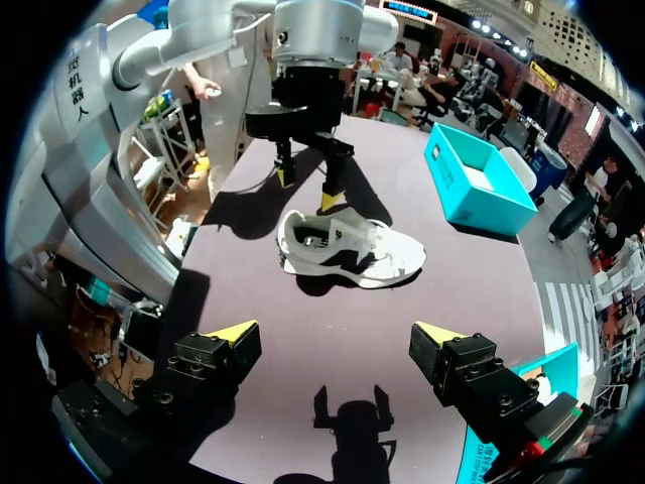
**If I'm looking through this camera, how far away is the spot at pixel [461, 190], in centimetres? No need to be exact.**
47

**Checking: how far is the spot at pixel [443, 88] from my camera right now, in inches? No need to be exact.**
79

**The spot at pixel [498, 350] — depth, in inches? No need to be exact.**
14

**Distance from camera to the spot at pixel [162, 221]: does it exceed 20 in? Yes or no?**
yes

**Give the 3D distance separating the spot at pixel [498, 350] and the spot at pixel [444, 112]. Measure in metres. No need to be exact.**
3.20

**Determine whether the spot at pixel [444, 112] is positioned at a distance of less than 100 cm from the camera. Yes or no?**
no

